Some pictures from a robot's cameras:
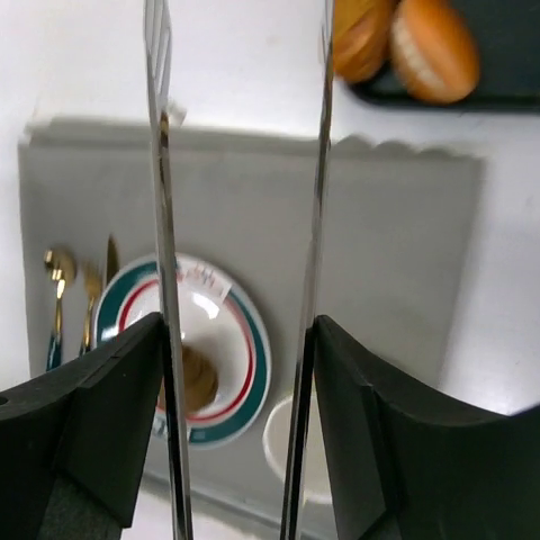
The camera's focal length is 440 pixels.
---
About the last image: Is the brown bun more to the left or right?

right

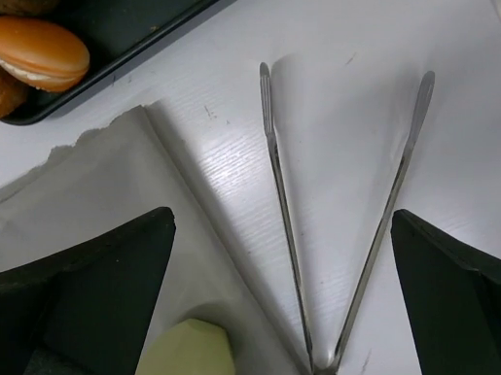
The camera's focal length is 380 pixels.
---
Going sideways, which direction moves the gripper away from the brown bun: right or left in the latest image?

right

